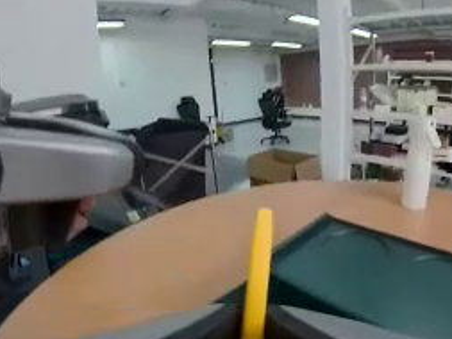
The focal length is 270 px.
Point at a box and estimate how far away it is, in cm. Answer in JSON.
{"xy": [276, 166], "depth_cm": 251.7}
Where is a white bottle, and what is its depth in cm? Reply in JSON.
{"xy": [422, 131], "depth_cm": 47.0}
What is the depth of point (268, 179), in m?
2.66
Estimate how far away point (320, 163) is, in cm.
261.3
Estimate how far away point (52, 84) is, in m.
1.50
